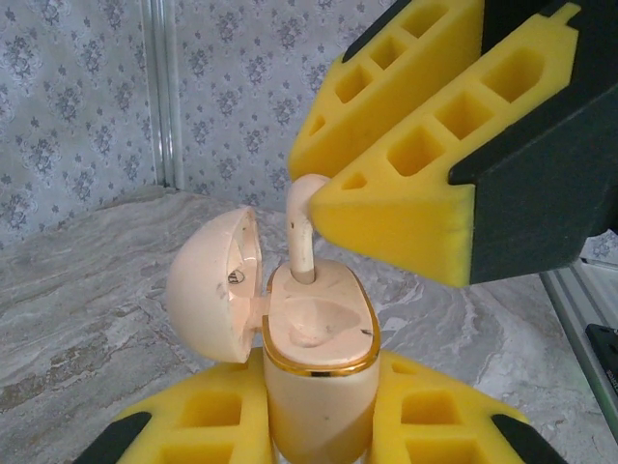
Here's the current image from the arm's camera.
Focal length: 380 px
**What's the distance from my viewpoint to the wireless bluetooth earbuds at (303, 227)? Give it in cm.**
It's roughly 9.4 centimetres from the lens.

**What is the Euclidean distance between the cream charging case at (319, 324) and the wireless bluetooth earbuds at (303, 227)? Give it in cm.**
About 2.6 centimetres.

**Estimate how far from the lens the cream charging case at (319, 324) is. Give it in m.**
Close to 0.077 metres.

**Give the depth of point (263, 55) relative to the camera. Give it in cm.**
Roughly 66.2 centimetres.

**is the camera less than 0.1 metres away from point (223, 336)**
Yes

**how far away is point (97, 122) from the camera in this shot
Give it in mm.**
Approximately 619 millimetres.

